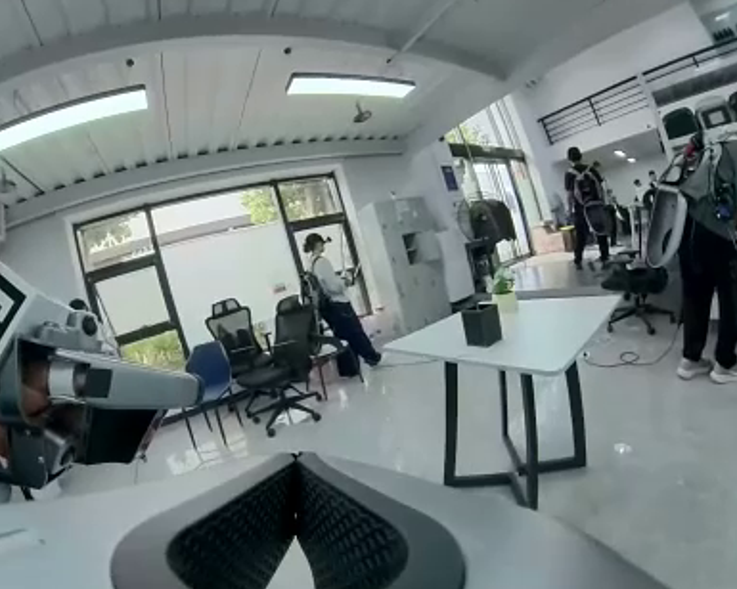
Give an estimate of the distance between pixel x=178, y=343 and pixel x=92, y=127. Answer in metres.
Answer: 2.46 m
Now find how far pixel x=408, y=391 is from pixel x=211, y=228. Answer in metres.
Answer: 2.94 m
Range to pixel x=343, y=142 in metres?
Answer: 3.84 m
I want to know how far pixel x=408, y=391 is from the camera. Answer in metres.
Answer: 2.40 m
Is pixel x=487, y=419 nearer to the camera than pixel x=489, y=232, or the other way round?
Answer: pixel x=487, y=419
